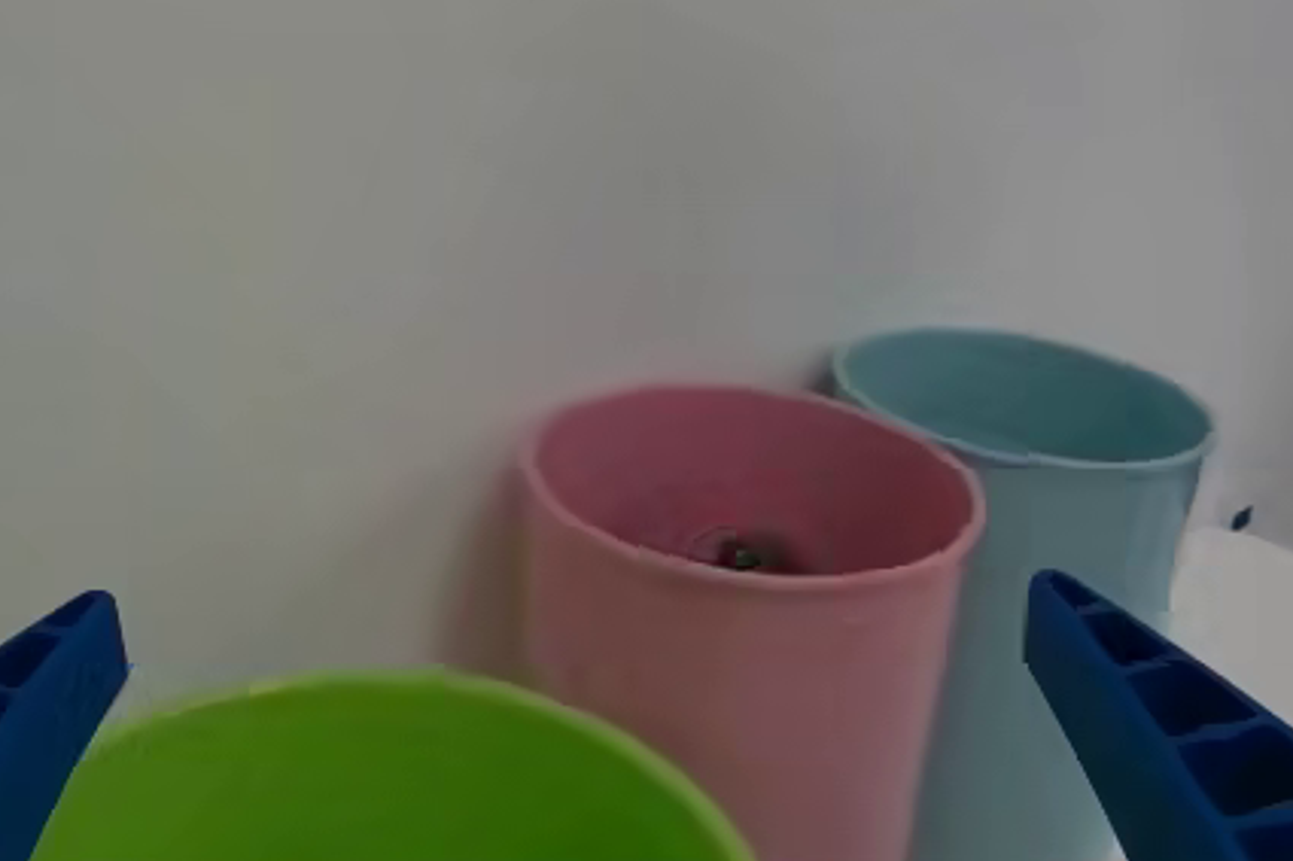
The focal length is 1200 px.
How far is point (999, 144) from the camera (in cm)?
61.6
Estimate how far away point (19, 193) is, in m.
0.340
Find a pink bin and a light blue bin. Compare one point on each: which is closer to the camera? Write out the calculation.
Pink bin: at (810, 704), depth ≈ 37.3 cm
Light blue bin: at (1105, 473), depth ≈ 45.9 cm
Depths: 37.3 < 45.9
Closer: pink bin
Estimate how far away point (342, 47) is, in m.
0.388
